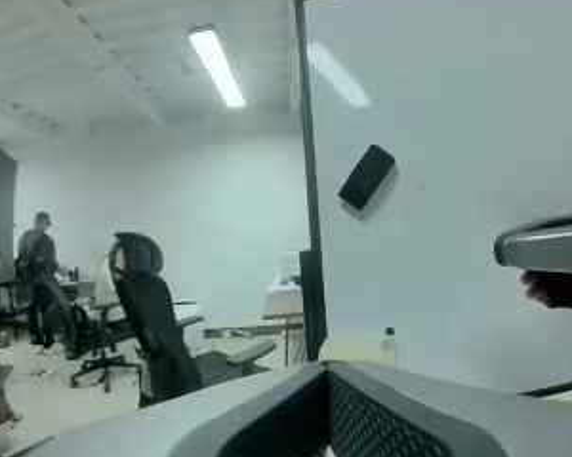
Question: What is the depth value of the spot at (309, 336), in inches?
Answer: 20.5

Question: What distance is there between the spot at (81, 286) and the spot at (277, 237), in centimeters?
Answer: 247.1

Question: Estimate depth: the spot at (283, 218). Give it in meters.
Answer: 3.381

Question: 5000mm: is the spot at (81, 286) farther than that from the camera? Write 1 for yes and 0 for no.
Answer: 0

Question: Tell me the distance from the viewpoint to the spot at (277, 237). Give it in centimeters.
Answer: 337.4

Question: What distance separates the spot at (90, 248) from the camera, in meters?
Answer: 3.416

